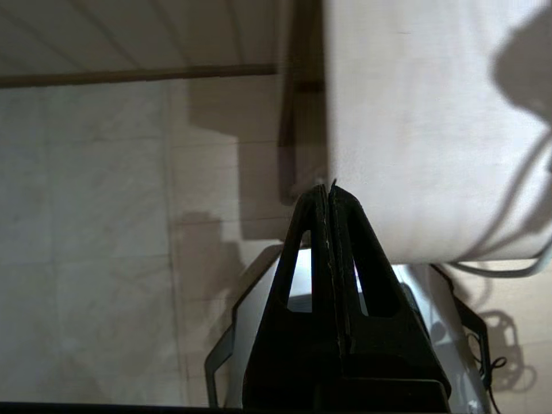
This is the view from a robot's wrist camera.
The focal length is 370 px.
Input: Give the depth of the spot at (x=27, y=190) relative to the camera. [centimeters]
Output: 91.6cm
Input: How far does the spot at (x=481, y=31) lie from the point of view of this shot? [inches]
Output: 9.4in
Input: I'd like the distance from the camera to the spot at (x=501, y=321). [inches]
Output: 36.0in
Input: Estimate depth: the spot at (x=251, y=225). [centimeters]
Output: 95.6cm
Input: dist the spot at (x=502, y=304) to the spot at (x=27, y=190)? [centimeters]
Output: 119.7cm
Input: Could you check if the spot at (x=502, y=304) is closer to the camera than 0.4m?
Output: No
